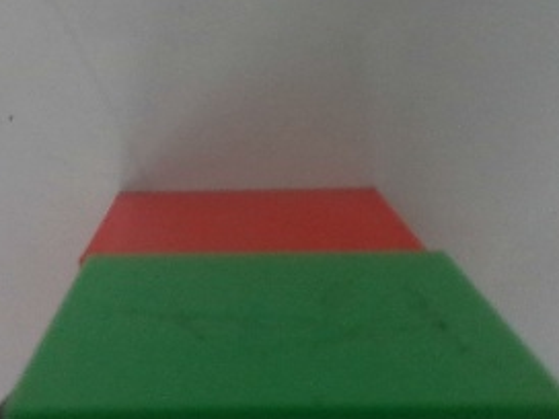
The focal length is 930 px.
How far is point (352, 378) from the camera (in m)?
0.100
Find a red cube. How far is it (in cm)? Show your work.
Pixel: (249, 216)
Edge pixels: (100, 228), (400, 216)
Size in pixels = sqrt((400 - 100)**2 + (228 - 216)**2) = 300 px
Real size ~ 5.4 cm
Depth = focal length * real size / size in pixels = 930 * 5.4 / 300 = 16.7 cm
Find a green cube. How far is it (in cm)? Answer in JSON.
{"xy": [286, 405], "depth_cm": 9.2}
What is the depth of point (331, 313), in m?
0.118
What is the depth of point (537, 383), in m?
0.101
